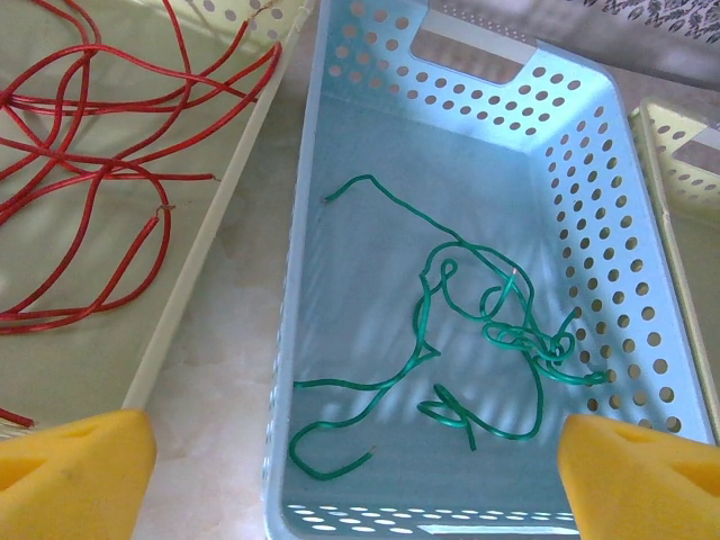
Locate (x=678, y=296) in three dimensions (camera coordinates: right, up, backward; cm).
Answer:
(18.0, -1.3, -24.1)

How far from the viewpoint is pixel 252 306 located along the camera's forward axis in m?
0.246

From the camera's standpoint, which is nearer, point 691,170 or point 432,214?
point 432,214

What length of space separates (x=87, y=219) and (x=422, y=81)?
230 millimetres

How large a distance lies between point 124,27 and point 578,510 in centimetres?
34.7

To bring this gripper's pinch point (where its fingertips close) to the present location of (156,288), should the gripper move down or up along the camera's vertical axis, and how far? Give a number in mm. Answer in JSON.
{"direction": "up", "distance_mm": 27}

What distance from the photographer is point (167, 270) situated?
9.25 inches

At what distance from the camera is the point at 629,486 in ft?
0.238

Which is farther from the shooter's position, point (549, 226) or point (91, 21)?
point (549, 226)

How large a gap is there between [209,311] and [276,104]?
156 millimetres

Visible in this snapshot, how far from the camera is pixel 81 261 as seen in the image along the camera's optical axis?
223 mm

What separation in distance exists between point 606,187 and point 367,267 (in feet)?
0.547

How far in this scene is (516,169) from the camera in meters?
0.354

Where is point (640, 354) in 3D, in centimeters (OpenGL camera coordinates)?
(16.1, -4.5, -24.5)

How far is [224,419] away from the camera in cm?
22.0

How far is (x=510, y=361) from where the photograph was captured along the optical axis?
28.3cm

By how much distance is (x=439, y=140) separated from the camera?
33.9 centimetres

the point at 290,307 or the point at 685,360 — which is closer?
the point at 290,307

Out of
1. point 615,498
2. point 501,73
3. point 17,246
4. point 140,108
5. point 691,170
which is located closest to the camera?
point 615,498

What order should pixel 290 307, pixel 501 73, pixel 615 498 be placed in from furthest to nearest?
pixel 501 73, pixel 290 307, pixel 615 498

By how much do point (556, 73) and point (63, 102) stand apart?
0.311m

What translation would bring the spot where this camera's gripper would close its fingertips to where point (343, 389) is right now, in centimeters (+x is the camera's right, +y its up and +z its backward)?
(-0.6, -2.9, -14.8)

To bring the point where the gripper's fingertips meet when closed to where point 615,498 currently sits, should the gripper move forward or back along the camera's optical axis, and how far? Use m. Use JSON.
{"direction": "back", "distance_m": 0.018}

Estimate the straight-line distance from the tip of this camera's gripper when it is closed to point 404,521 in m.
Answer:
0.115

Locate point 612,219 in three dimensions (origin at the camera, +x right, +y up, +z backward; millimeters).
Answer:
(166, 34, -280)

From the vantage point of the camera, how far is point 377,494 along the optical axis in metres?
0.227

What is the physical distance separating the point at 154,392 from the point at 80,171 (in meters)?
0.126
